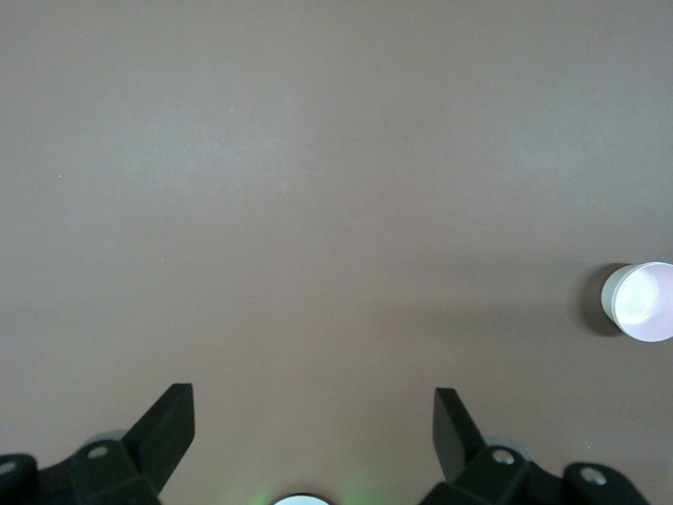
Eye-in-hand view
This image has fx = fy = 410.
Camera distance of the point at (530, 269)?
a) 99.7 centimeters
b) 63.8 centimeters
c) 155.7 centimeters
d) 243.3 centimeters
b) 63.8 centimeters
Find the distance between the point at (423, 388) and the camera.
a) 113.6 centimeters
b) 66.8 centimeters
b) 66.8 centimeters
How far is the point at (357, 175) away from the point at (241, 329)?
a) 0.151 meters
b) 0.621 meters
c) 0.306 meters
c) 0.306 meters
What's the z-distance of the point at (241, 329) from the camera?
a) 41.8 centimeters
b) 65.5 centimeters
b) 65.5 centimeters
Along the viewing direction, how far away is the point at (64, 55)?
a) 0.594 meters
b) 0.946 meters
a) 0.594 meters
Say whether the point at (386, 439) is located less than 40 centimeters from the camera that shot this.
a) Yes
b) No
b) No
